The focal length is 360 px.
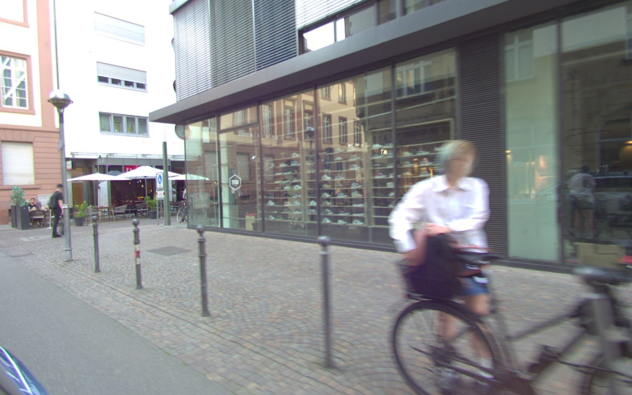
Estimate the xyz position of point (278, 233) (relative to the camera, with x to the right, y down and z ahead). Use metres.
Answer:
(-1.03, 0.95, 9.68)

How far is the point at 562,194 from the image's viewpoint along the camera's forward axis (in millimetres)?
5766

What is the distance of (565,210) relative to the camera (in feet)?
17.5

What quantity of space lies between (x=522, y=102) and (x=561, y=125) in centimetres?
85

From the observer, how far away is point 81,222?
52.9 ft

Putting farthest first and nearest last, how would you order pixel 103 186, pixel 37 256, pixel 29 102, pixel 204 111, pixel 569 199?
1. pixel 103 186
2. pixel 29 102
3. pixel 204 111
4. pixel 37 256
5. pixel 569 199

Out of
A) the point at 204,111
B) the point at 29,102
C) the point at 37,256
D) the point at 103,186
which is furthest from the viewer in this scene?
the point at 103,186

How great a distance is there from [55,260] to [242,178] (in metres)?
5.87

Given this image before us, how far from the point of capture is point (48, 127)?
60.4ft

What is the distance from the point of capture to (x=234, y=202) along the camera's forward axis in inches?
439

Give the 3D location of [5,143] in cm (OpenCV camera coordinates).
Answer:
(-1567, -264, 1724)

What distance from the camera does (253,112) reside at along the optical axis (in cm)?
1015

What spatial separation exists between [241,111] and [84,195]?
51.3ft

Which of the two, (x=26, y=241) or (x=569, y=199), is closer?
(x=569, y=199)

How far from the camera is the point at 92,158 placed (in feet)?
65.8

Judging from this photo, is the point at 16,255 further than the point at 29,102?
No

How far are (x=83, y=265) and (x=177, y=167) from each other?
1886cm

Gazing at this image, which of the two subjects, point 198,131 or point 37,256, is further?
point 198,131

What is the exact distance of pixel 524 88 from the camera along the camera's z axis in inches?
235

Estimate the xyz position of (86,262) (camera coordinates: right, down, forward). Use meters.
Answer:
(-5.08, 1.40, 7.72)

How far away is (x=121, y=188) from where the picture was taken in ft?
81.2

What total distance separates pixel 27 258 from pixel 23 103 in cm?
1358

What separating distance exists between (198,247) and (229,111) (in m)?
4.51
